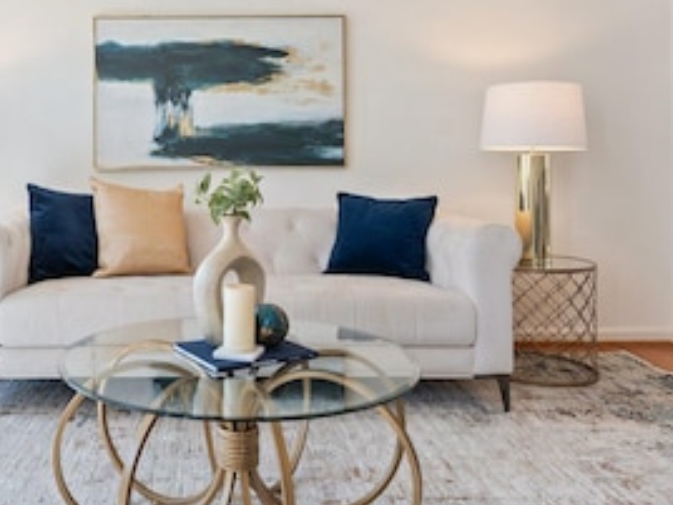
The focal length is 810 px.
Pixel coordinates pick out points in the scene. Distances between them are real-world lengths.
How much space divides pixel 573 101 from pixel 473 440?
5.58 ft

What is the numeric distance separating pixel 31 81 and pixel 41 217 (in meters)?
0.94

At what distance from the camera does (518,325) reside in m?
4.28

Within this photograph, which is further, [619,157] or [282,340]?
[619,157]

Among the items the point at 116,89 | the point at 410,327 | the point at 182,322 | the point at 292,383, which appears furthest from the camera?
the point at 116,89

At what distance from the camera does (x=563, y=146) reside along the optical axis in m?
3.71

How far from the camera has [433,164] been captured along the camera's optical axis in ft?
13.7

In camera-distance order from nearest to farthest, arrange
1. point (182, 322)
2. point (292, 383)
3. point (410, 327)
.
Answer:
1. point (292, 383)
2. point (182, 322)
3. point (410, 327)

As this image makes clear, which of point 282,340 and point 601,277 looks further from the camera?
point 601,277

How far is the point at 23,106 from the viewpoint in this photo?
3.93 m

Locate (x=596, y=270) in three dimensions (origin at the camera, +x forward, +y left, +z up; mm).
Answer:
(4012, -1230, -65)

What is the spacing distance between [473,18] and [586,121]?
31.1 inches

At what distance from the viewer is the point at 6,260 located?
3.02 metres

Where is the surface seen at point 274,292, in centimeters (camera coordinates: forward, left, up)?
(313, 24, -14)

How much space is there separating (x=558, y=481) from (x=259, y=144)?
7.23 feet

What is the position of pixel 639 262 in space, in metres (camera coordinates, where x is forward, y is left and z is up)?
(4.37, -1.56, -0.03)

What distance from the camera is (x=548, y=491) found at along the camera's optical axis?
8.08ft

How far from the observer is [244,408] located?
5.53 feet

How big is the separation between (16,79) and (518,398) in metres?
2.80

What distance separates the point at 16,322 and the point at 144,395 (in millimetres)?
1460

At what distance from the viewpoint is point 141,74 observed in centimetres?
396

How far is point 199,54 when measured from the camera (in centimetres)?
397

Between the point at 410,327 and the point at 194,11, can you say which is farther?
the point at 194,11
